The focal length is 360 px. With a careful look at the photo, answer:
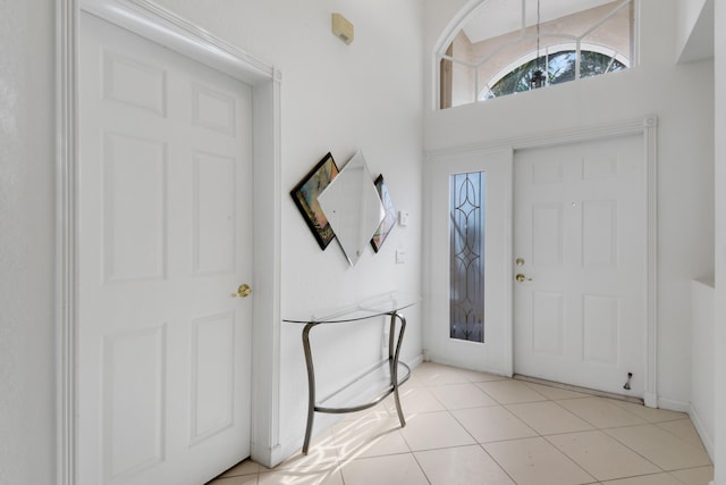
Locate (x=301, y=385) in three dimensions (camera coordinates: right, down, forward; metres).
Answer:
(-0.36, 0.83, 2.05)

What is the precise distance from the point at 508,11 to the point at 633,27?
0.99 m

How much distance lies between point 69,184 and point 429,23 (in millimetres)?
3420

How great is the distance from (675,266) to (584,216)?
2.16ft

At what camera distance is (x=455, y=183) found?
3.38 meters

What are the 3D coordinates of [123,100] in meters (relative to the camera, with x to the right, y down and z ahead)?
(-0.94, -0.56, 1.39)

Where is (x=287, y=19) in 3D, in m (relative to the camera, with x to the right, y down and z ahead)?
(-0.41, -1.20, 1.92)

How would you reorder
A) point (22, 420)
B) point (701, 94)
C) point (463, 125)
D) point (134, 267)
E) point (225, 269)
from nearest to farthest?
point (22, 420) → point (134, 267) → point (225, 269) → point (701, 94) → point (463, 125)

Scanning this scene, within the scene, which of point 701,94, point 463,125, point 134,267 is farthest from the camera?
point 463,125

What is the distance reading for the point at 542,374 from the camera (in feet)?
9.86

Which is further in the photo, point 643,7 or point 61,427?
point 643,7

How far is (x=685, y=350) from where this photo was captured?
2398 millimetres

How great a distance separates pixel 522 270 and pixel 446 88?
190cm

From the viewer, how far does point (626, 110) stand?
2.60 m

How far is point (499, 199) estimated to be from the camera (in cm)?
312

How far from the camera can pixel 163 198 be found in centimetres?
154

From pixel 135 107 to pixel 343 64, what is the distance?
139 cm

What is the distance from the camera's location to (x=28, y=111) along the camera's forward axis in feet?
3.48

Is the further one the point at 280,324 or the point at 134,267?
the point at 280,324

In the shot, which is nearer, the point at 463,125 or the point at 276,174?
the point at 276,174

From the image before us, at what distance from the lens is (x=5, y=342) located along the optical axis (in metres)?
1.02

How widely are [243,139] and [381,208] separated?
121 centimetres

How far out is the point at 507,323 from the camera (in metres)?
3.07
